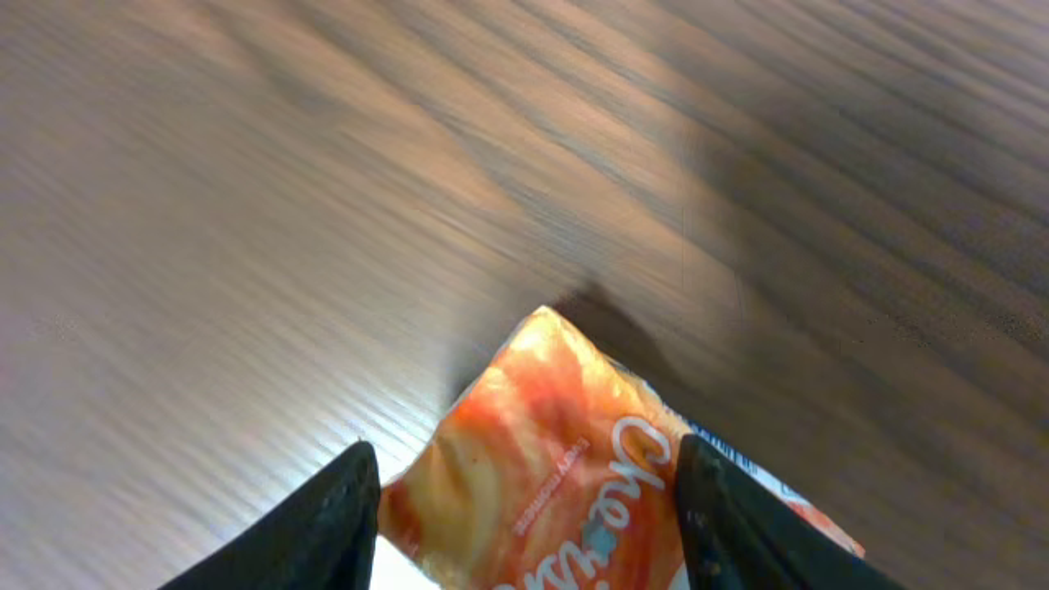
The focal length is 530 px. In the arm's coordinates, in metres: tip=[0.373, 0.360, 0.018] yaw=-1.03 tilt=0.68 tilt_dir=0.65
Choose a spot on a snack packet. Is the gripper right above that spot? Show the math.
Snack packet: at (530, 505)
Spot straight below the gripper: (518, 487)
Gap right in the picture ≈ 0.002 m
Gap up in the picture ≈ -0.002 m
Picture right, in the arm's axes = (cos(yaw), sin(yaw)) = (cos(-1.03), sin(-1.03)) = (0.515, -0.857)
Picture up, in the arm's axes = (-sin(yaw), cos(yaw)) = (0.857, 0.515)
Move = gap right × picture right + gap up × picture up = 0.002 × (0.515, -0.857) + (-0.002) × (0.857, 0.515) = (-0.001, -0.003) m
New position = tip + move = (0.373, 0.360) + (-0.001, -0.003) = (0.372, 0.357) m
Length of the move = √((-0.001)² + (-0.003)²) = 0.003 m
Lined up (within 0.02 m)? 0.003 < 0.02, so yes
